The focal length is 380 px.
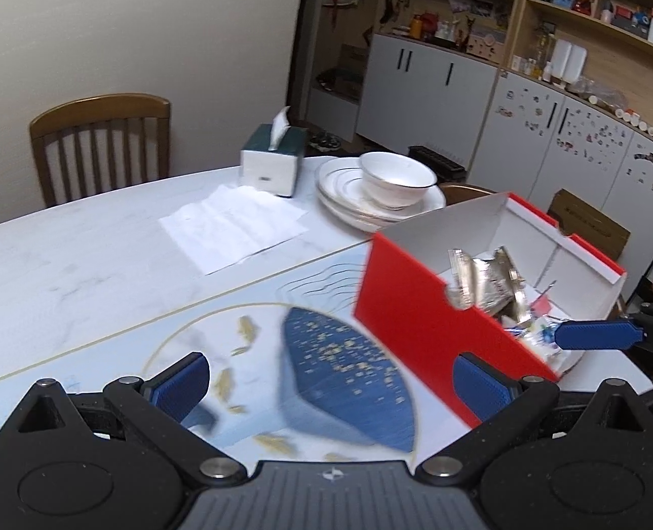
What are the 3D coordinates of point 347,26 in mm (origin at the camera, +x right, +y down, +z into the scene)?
(159, -1862, 2541)

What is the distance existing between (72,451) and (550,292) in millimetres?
563

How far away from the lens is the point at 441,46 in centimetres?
209.8

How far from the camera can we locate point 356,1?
247.5cm

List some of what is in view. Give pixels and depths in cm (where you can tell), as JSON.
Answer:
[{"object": "tissue box", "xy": [273, 163], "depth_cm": 56.0}, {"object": "bowl", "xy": [399, 176]}, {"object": "blue-patterned mat", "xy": [336, 377], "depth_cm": 34.2}]

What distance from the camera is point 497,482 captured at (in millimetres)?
52

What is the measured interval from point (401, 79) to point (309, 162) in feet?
6.35

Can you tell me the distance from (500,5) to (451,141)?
103.1 cm

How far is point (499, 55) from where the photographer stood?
71.47 inches

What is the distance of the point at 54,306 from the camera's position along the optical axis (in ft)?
1.12

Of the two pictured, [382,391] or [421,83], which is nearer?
[382,391]

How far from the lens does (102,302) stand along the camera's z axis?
1.186ft

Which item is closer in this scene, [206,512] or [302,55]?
[206,512]

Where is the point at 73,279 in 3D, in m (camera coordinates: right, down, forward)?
(-0.300, 0.017, 0.378)

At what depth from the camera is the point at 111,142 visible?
101.1 centimetres

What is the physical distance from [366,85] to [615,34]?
1.76 metres

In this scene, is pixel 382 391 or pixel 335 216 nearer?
pixel 382 391

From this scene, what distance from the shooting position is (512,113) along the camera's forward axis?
1.78m
